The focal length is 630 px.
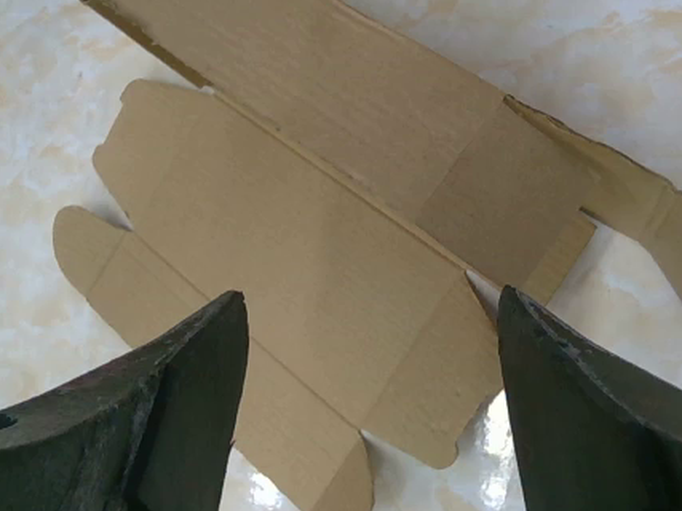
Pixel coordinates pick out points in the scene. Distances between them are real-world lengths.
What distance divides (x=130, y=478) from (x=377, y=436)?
0.222 meters

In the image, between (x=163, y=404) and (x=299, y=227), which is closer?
(x=163, y=404)

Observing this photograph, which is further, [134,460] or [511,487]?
[511,487]

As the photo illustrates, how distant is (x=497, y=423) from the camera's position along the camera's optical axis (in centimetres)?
27.1

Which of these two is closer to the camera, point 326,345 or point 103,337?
point 326,345

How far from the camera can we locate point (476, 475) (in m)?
0.274

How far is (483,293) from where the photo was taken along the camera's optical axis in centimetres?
27.5

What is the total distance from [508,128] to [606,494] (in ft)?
0.421

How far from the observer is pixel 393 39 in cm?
20.3

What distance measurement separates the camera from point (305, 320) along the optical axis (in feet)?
1.024

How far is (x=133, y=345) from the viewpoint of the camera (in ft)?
1.171

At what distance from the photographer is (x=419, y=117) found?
195 mm

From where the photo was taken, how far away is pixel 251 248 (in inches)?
12.91

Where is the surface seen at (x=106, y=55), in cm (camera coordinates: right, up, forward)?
(-14.2, 12.2, 38.4)

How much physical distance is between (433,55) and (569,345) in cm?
12.3

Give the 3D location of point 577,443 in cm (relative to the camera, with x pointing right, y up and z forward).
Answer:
(3.4, -2.7, 9.0)

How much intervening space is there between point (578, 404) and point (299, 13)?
0.175 meters

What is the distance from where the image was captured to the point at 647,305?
0.246 m

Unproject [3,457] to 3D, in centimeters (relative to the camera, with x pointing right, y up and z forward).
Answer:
(-2.9, -1.7, 5.7)

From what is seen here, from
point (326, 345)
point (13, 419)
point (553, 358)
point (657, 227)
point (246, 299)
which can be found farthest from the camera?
point (246, 299)

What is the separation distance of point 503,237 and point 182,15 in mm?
147

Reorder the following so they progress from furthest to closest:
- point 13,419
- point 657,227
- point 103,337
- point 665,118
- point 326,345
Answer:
point 103,337 → point 326,345 → point 665,118 → point 657,227 → point 13,419

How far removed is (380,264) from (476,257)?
112mm
